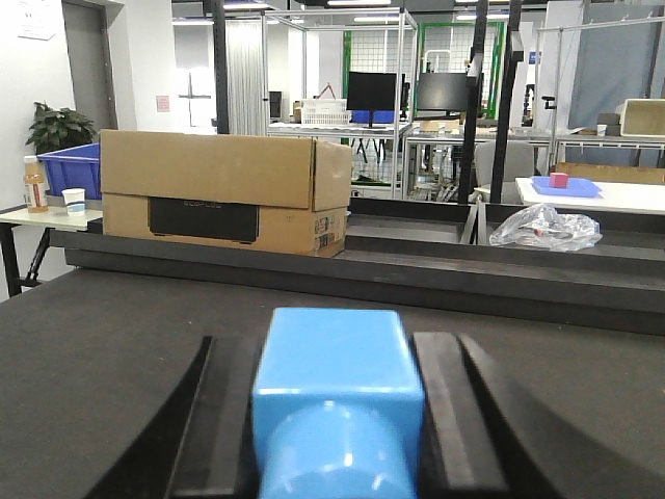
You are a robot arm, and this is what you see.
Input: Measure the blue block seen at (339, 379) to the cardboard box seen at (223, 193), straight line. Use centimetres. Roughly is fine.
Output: Looks like 94 cm.
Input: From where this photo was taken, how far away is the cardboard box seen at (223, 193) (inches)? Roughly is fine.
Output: About 39 in.
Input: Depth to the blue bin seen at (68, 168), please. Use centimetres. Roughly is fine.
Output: 173 cm from the camera.
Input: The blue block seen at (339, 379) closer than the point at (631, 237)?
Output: yep
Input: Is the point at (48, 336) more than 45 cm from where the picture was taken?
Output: yep
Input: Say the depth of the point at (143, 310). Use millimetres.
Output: Close to 903 mm.
